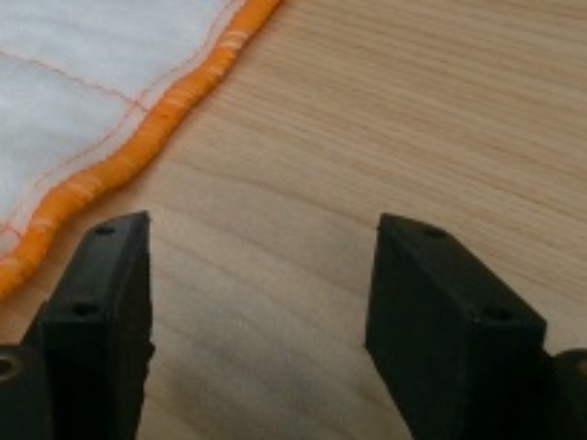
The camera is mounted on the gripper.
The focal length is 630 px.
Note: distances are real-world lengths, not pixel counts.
**Question:** Length of the straight line joining the point at 283,84 and the point at 384,153? Don't use digits.
**Answer:** three centimetres

**Question:** If I'm looking through this camera, how far away is the point at 292,41? Don't use digits.
**Answer:** sixteen centimetres

**Question:** What's the range from the camera to the point at 384,153? Don't use digits.
**Answer:** fourteen centimetres

